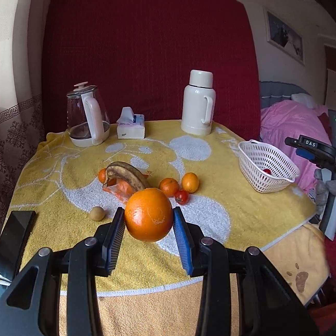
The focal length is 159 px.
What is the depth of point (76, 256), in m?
0.062
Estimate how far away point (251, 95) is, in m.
1.039
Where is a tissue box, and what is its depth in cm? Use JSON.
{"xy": [131, 125], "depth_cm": 51.4}
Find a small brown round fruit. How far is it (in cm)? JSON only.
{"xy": [97, 213], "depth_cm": 26.3}
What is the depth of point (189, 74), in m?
0.956
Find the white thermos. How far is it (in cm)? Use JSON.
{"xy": [198, 103], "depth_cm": 50.8}
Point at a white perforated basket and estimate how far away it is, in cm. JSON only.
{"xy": [257, 157], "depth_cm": 39.6}
